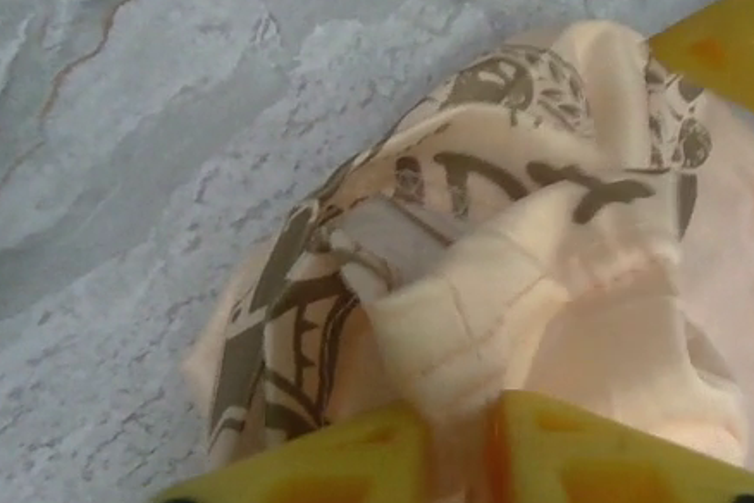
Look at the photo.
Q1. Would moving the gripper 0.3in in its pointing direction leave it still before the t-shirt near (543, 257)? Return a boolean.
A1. true

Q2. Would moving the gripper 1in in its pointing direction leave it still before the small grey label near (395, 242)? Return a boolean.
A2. false

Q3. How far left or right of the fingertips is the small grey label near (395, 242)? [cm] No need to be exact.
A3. 1cm left

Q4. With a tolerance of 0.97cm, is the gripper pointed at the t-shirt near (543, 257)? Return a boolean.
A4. false

